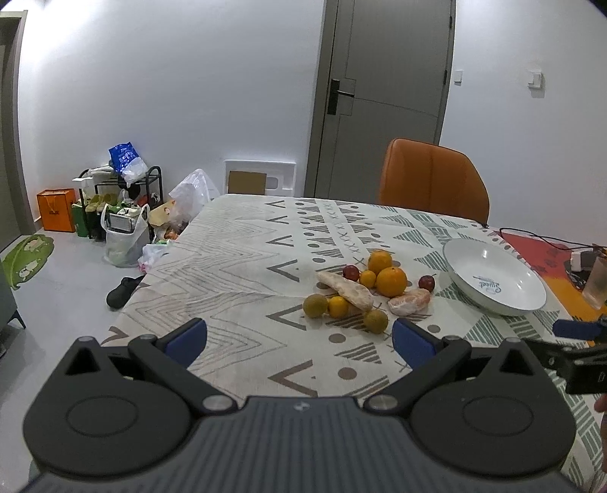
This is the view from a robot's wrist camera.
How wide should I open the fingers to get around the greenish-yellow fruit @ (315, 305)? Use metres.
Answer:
0.028 m
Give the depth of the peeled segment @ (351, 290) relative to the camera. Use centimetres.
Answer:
32.5 cm
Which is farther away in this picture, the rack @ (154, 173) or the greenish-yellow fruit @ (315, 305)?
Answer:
the rack
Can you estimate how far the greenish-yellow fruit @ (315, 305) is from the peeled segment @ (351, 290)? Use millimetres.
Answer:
48 mm
